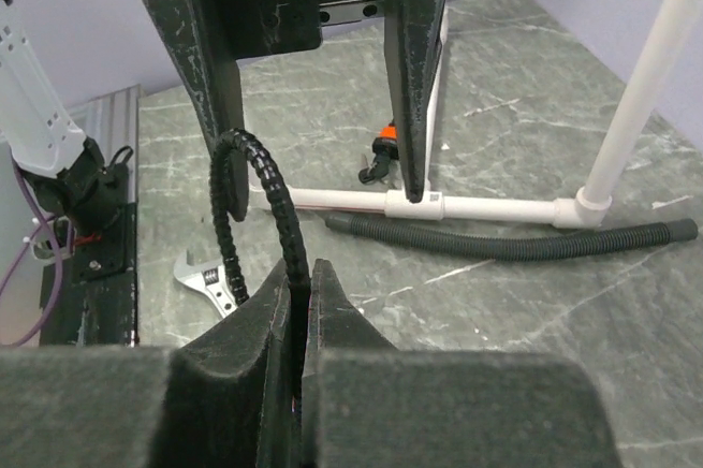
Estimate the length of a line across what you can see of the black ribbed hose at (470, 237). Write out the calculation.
Real size: about 34.2 cm
Edges: (355, 235), (674, 241)
Size in pixels = sqrt((674 - 355)^2 + (241 - 235)^2) = 319 px
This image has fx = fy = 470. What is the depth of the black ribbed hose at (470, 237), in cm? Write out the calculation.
Distance = focal length * real size / size in pixels = 470 * 34.2 / 319 = 50.4 cm
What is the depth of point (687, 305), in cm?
45.6
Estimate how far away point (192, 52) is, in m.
0.144
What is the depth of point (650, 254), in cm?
49.2
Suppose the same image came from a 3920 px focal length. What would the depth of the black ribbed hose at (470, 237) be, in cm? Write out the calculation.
Distance = focal length * real size / size in pixels = 3920 * 34.2 / 319 = 420.3 cm
